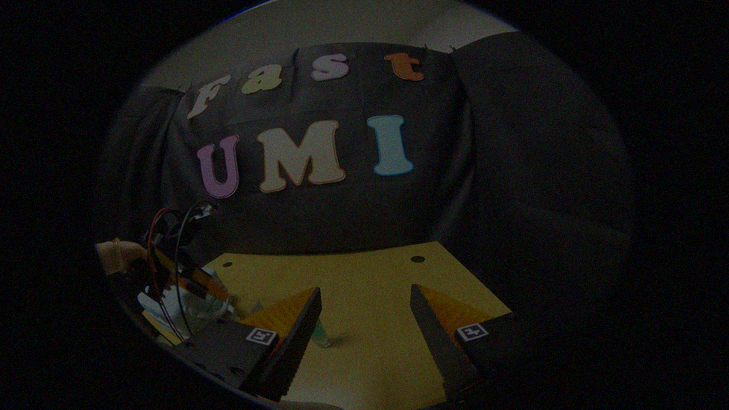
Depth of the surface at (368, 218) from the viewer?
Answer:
The surface at (368, 218) lies at roughly 29.7 inches from the camera.
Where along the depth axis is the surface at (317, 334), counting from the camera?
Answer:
The depth at the surface at (317, 334) is 10.1 inches.
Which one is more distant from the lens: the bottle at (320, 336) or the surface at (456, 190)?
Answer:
Between the surface at (456, 190) and the bottle at (320, 336), the one that lies farther from the camera is the surface at (456, 190).
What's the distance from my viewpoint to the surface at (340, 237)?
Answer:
The distance from the camera to the surface at (340, 237) is 30.2 inches.
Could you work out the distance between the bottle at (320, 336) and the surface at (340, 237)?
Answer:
The surface at (340, 237) lies at a distance from the bottle at (320, 336) of about 20.7 inches.
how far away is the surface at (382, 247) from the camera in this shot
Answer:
The surface at (382, 247) is at a depth of 31.2 inches.
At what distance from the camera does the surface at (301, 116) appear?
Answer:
The surface at (301, 116) is at a depth of 26.1 inches.
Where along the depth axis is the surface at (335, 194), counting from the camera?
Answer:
The depth at the surface at (335, 194) is 28.5 inches.
